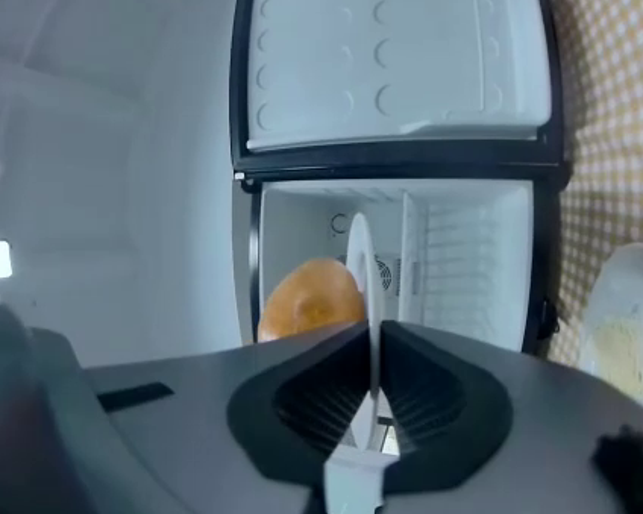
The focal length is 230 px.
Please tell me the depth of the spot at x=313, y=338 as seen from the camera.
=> The camera is 97mm from the spot at x=313, y=338.
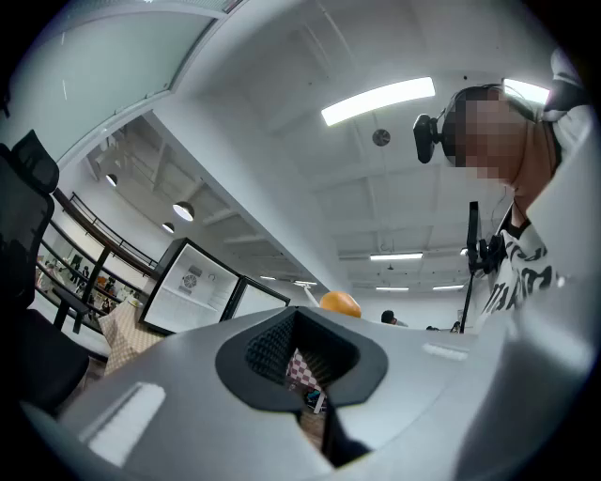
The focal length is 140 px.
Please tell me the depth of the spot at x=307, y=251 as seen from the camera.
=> The camera is 3055mm from the spot at x=307, y=251.
